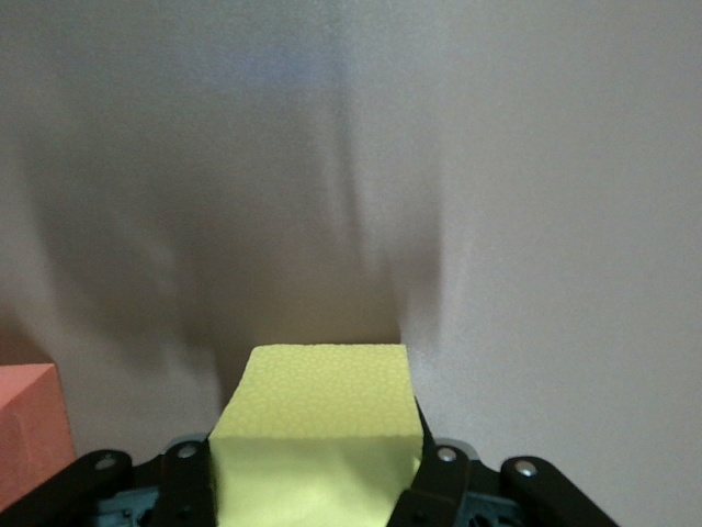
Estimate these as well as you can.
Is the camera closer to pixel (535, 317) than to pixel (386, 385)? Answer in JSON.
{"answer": false}

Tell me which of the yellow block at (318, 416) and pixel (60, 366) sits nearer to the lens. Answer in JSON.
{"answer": "yellow block at (318, 416)"}

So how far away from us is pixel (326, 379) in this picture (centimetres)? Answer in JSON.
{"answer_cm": 13.8}

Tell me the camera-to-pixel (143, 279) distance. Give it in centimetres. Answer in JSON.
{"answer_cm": 15.5}

